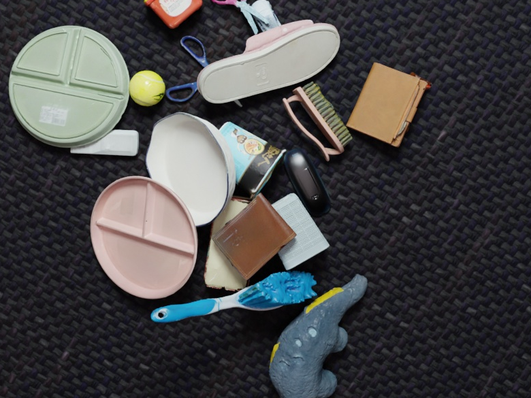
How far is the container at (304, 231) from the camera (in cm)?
114.8
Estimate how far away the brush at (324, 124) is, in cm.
115.0
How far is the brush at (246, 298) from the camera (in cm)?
108.1
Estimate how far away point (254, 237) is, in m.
1.08
